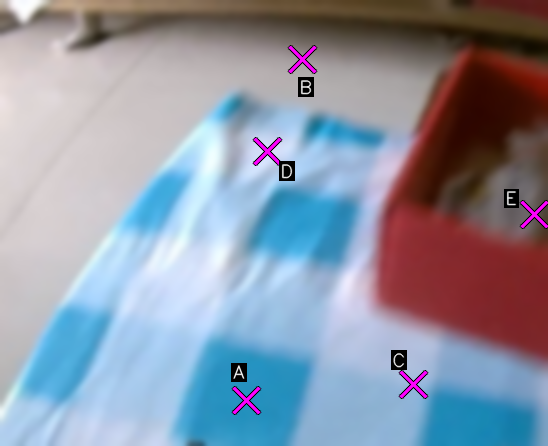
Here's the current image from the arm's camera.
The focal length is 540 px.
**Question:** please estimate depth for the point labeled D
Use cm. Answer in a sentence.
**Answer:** The scene depth at the point labeled D is 35.9 centimetres.

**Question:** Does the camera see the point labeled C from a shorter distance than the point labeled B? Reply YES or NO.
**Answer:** YES.

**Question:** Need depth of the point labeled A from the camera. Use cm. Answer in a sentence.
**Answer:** The distance from the camera to the point labeled A is 23.8 centimetres.

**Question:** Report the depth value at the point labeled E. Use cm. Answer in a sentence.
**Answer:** The scene depth at the point labeled E is 25.1 centimetres.

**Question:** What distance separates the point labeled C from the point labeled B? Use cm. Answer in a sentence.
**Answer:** A straight line from the point labeled C to the point labeled B would be 76.6 centimetres long.

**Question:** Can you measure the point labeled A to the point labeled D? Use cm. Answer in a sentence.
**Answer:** distance from the point labeled A to the point labeled D is roughly 17.7 centimetres

